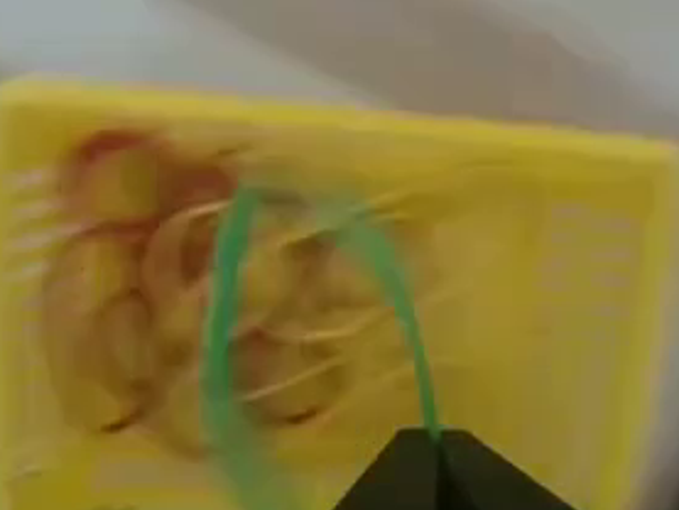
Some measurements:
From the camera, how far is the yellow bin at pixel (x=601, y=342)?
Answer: 0.204m
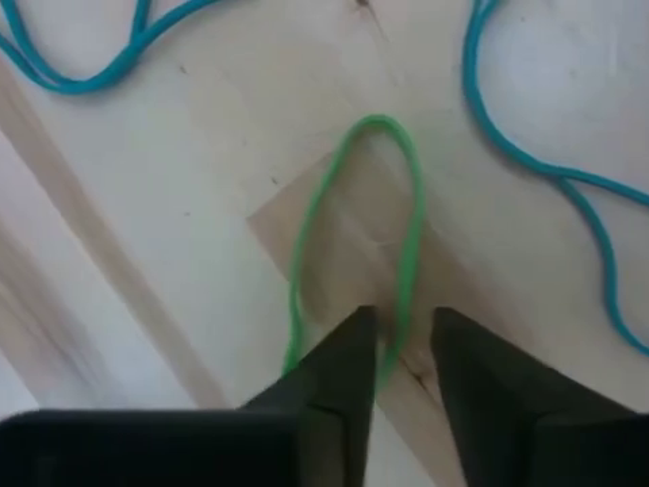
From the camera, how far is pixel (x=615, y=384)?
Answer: 0.094m
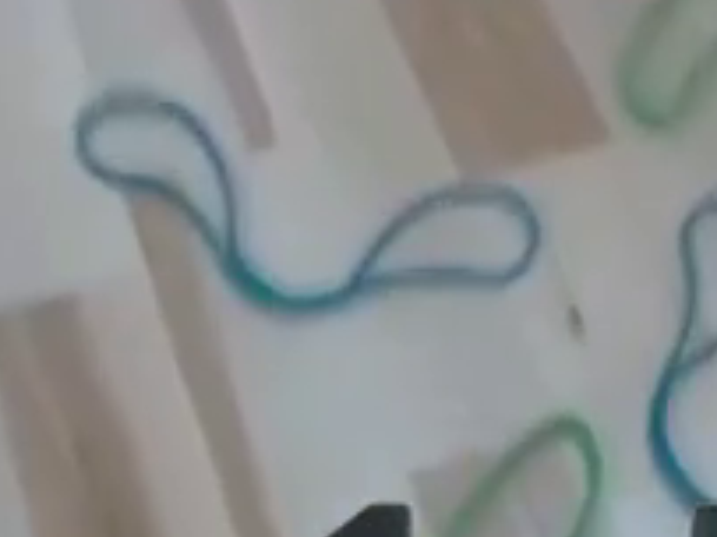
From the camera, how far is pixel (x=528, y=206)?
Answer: 0.314m
